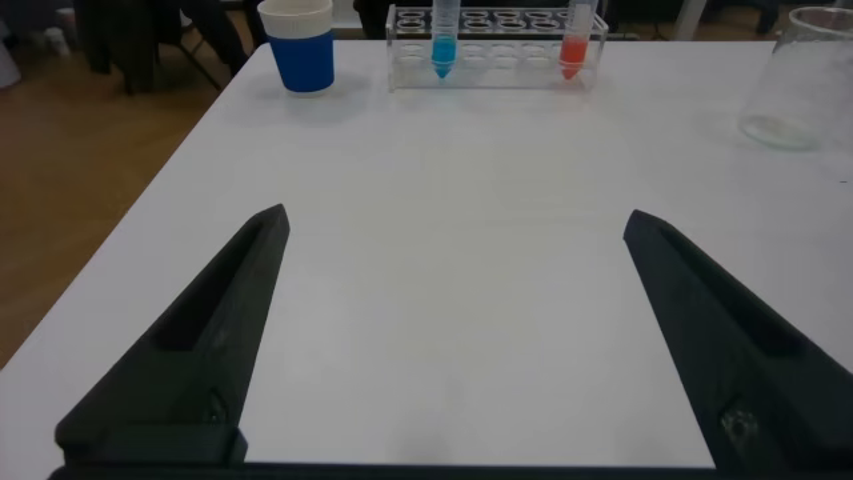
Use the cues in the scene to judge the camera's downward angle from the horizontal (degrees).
Approximately 44°.
